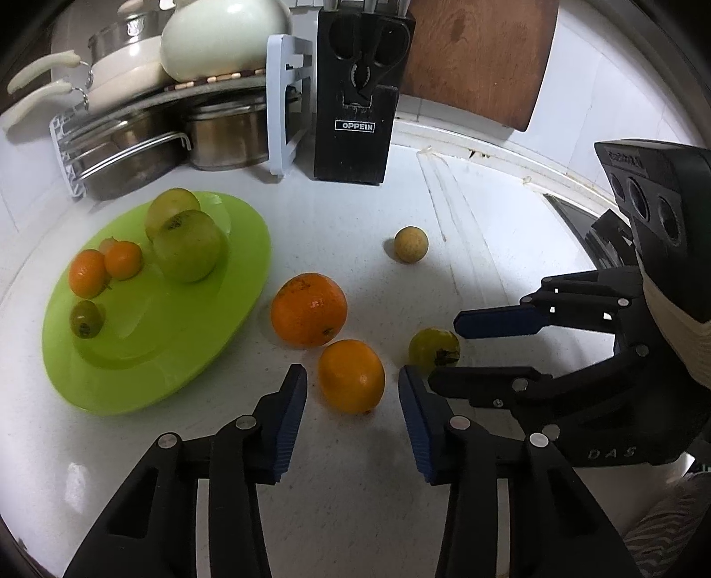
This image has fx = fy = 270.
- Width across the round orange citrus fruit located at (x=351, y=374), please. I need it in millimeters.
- 31 mm
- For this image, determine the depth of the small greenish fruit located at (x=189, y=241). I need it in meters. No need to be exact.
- 0.15 m
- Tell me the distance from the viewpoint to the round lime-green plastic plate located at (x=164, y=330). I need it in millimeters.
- 147 mm
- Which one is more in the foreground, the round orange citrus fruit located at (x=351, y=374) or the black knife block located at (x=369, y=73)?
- the round orange citrus fruit
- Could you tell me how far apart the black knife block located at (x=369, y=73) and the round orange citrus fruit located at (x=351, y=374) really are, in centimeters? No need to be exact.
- 26 cm
